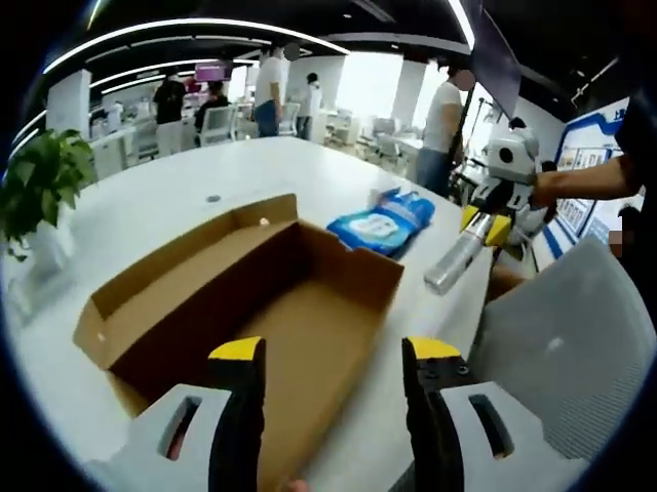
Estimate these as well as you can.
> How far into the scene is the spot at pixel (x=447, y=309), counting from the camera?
~322 millimetres.
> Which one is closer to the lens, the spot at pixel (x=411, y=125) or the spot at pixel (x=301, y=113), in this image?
The spot at pixel (x=301, y=113).
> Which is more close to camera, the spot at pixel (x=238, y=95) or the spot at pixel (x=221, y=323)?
The spot at pixel (x=221, y=323).
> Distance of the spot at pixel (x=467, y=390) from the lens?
~56 millimetres.
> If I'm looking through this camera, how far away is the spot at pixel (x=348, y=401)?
~192 millimetres.
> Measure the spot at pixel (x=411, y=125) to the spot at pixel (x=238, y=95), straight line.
~3625 millimetres.
